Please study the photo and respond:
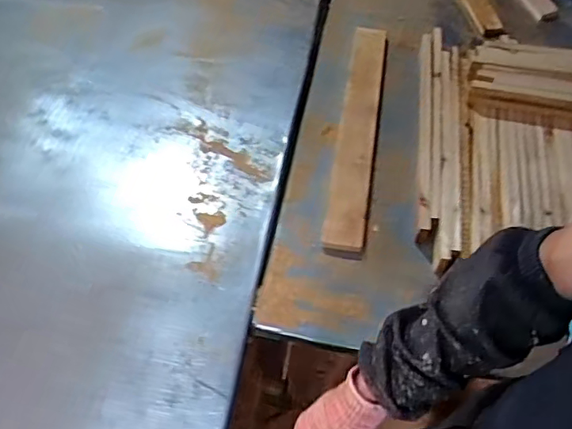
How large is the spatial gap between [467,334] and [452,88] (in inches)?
28.11

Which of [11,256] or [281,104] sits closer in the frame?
[11,256]

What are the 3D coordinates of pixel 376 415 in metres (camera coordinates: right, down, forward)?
(0.096, 0.213, 0.593)

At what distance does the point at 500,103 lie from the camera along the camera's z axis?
1.082m

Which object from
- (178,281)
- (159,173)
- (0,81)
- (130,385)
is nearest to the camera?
(130,385)

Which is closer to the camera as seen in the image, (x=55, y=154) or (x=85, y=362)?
(x=85, y=362)

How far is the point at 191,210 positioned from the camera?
3.216 ft

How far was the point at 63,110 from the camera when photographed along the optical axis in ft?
3.639

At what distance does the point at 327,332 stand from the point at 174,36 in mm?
729

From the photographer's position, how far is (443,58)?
1.173 meters

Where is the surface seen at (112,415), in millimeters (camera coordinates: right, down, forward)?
(-244, 285, 789)

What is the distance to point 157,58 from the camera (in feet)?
3.858

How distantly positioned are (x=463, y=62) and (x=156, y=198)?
67.4 centimetres

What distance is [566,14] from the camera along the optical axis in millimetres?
1363

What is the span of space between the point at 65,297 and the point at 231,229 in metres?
0.286

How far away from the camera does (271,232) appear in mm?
962

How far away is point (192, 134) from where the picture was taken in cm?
107.8

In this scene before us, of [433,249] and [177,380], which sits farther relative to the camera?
[433,249]

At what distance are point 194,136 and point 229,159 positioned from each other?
0.294 feet

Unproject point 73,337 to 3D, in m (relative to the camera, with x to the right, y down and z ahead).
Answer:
(-0.325, 0.188, 0.853)

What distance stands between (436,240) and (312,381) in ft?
2.220

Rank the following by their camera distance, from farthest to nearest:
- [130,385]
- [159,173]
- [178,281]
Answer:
[159,173], [178,281], [130,385]

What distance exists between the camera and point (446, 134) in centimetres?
105.1
